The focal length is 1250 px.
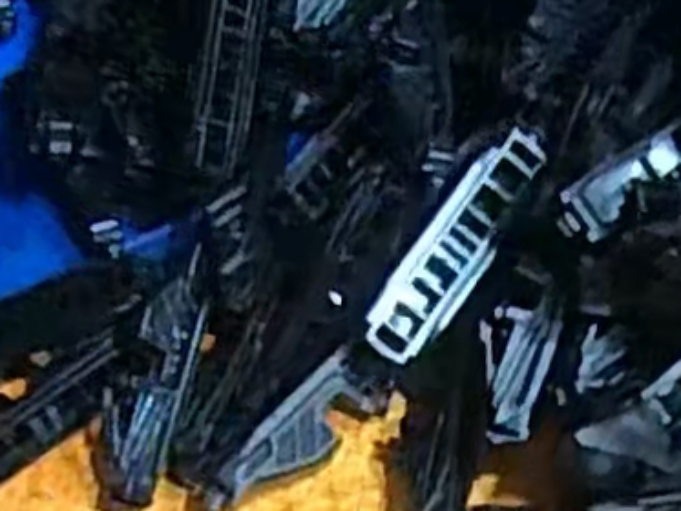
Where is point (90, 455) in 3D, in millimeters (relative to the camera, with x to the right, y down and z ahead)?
(-71, 58, 365)

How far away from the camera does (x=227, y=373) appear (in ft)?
1.165

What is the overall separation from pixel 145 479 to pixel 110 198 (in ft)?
0.289

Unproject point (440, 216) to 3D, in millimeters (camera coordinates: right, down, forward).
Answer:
(28, -11, 350)

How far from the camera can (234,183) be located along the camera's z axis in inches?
14.58

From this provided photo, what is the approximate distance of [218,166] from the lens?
0.372 m

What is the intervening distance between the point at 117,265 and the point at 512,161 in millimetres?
119

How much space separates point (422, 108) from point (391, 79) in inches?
0.53

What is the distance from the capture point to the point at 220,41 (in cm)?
37.5

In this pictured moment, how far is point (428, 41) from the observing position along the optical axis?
37.4 centimetres

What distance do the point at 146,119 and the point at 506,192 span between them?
11.2 centimetres

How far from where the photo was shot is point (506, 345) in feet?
1.091

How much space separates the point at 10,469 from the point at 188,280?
0.074 metres

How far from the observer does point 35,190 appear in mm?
396

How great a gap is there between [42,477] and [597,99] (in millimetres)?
195

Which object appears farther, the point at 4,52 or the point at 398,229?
the point at 4,52

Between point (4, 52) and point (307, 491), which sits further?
point (4, 52)

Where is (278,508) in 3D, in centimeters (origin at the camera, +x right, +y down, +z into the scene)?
(-1.7, 7.0, 34.6)

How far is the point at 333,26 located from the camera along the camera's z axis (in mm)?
372

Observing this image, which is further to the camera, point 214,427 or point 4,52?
point 4,52

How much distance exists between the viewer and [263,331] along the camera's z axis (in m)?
0.358
